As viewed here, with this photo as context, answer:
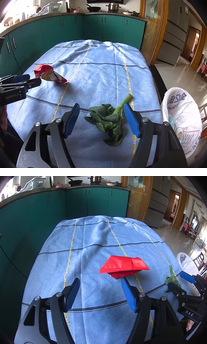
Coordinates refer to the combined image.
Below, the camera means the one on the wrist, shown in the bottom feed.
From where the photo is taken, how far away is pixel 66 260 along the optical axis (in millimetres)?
194

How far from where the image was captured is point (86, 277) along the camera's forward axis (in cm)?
16.4

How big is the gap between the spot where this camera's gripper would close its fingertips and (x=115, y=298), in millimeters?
49

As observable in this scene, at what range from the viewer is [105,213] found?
147.6 centimetres

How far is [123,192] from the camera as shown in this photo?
1.114 meters

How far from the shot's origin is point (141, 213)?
100.9cm

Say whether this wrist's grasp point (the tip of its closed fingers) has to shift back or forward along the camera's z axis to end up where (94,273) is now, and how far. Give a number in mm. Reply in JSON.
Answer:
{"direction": "forward", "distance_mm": 42}

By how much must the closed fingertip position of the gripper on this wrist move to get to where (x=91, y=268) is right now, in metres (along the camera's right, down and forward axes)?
(-0.019, -0.014, 0.050)

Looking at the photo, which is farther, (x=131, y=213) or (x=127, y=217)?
(x=127, y=217)

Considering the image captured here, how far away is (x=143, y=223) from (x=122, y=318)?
49.6 cm

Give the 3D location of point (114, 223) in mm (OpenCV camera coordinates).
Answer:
(66, -166, 344)

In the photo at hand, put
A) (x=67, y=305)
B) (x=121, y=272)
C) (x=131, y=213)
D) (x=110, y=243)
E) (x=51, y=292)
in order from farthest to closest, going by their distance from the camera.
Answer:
(x=131, y=213) → (x=110, y=243) → (x=51, y=292) → (x=121, y=272) → (x=67, y=305)

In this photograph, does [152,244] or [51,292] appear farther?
[152,244]

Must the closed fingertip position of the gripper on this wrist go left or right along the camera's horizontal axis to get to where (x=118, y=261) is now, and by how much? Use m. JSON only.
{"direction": "right", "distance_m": 0.026}

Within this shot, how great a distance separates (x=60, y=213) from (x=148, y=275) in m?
1.357

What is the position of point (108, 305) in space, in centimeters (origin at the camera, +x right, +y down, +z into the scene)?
(1.6, 8.4, 12.6)

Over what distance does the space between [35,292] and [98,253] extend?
19.2cm

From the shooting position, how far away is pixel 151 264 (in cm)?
19.2

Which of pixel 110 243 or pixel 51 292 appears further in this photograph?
pixel 110 243

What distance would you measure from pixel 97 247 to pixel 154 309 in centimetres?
19.8

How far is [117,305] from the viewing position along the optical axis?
0.126m

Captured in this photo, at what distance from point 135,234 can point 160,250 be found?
0.400 ft

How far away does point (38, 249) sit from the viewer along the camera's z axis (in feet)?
1.797

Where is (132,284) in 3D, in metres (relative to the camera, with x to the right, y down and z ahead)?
(0.068, 0.055, 0.154)

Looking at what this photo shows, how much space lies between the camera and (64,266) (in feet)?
0.591

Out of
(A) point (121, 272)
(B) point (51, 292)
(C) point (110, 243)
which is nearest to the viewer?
(A) point (121, 272)
